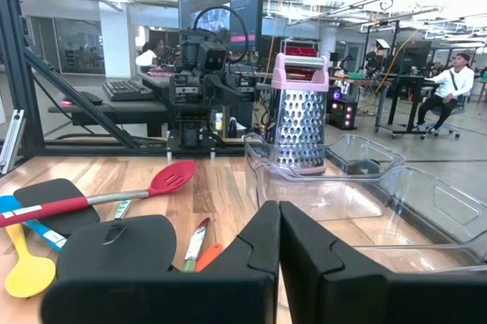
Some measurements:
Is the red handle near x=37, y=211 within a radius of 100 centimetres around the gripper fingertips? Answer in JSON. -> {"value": true}
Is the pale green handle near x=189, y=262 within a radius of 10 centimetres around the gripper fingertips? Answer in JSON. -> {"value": false}
